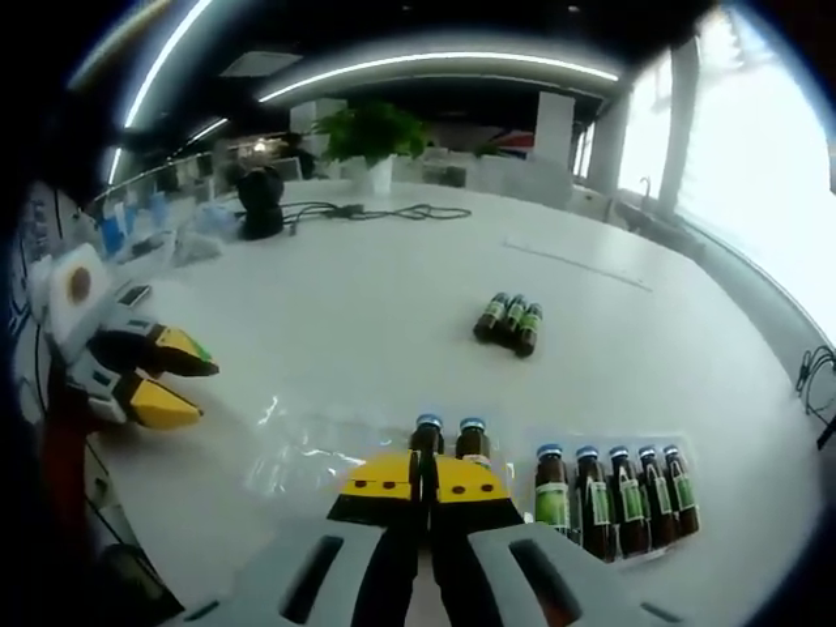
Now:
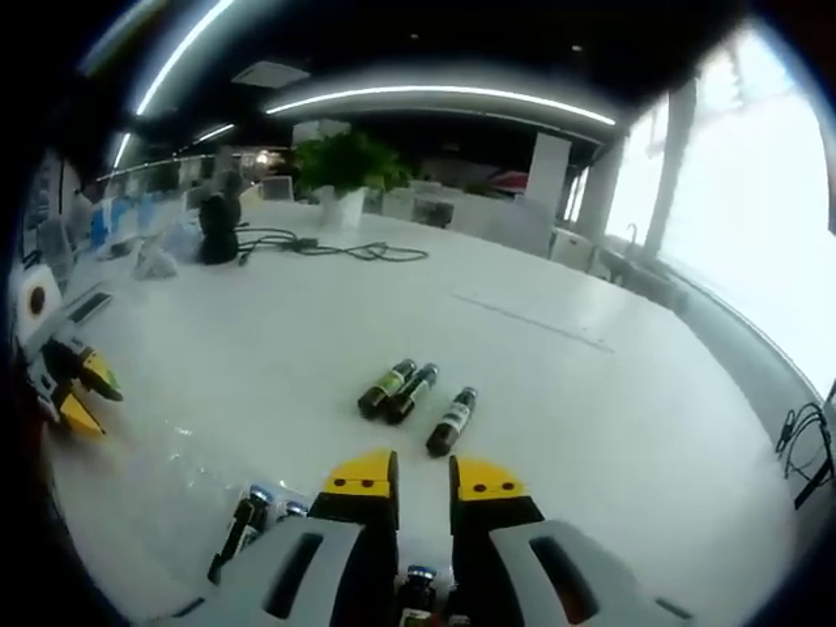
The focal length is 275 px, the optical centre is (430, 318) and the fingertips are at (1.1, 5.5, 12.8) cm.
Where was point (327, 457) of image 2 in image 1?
[453, 388]
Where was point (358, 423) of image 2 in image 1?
[476, 349]
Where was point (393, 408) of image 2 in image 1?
[504, 329]
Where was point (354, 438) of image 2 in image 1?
[475, 363]
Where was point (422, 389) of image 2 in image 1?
[520, 312]
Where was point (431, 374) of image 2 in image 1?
[522, 301]
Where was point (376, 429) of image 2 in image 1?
[491, 351]
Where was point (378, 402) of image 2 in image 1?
[492, 325]
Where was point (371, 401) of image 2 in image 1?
[488, 325]
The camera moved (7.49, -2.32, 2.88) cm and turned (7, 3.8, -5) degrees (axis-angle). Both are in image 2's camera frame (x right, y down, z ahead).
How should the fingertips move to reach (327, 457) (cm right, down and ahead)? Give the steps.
Match in image 1: (453, 388)
Lens distortion: too large to triangulate
Depth ≈ 15.8 cm
Right of the camera ≈ -6.9 cm
Down from the camera ≈ 9.3 cm
From the fingertips = (right, down, depth) - fingertips = (-6.9, 9.3, 15.8) - (1.1, 5.5, 12.8) = (-8.0, 3.8, 3.0) cm
If I closed now, would that point be between the fingertips? no
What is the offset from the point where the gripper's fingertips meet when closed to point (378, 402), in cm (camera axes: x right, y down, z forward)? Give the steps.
Match in image 1: (492, 325)
Lens distortion: small
With the camera's turn undone = (492, 325) rotated by (-7, -3.8, 5) degrees = (471, 363)
Parallax in x = 471 - 378 = 93 px
Pixels from centre = 471 - 430 = 41 px
Depth = (focal length · move right - pixels from centre · move ahead) / parallax = (275 · 7.49 - 41 · 2.88) / 93 = (2059.75 - 118.08) / 93 = 1941.67 / 93 = 20.9 cm
Right of the camera ≈ -4.2 cm
Down from the camera ≈ 6.7 cm
From the fingertips = (right, down, depth) - fingertips = (-4.2, 6.7, 20.9) - (1.1, 5.5, 12.8) = (-5.3, 1.2, 8.1) cm
If I closed now, would that point be between the fingertips? no
